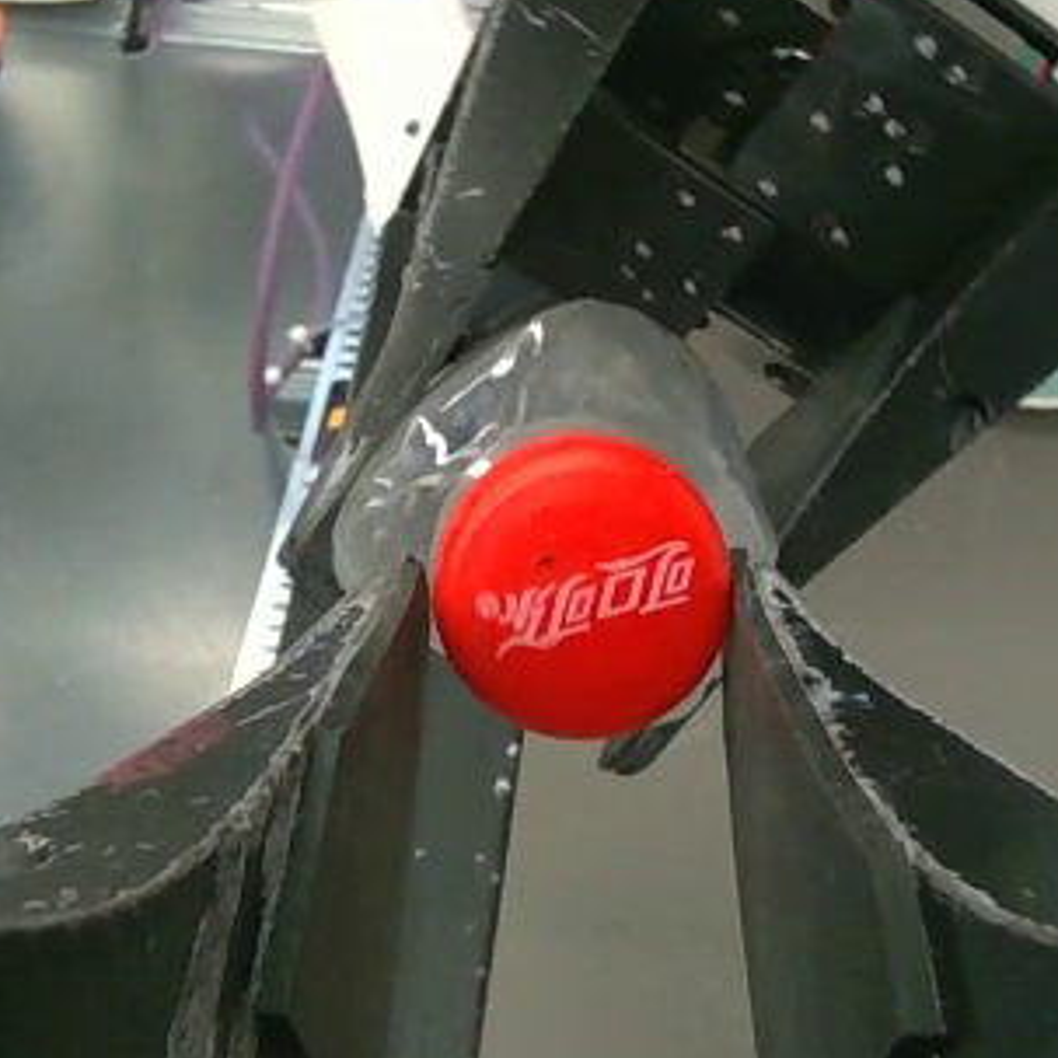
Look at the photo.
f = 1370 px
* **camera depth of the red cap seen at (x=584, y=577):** 13 centimeters.
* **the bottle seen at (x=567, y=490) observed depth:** 13 centimeters.
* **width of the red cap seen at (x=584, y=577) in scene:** 3 centimeters.
